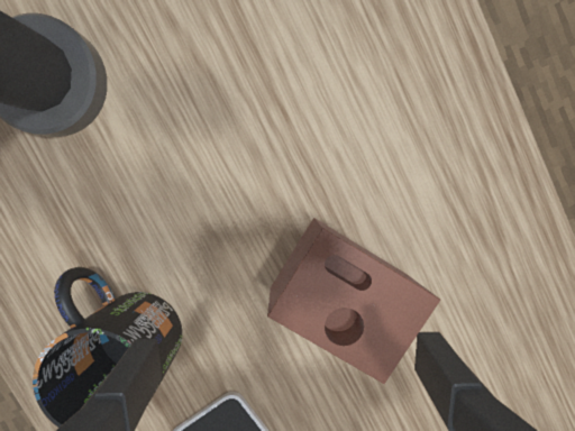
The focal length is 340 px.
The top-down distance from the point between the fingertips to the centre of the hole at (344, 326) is 5.6 cm.
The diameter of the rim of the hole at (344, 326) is 2.8 cm.
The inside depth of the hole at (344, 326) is 2.3 cm.
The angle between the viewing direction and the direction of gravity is 6°.
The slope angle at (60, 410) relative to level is 90°.
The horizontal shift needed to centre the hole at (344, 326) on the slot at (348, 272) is 3.8 cm.
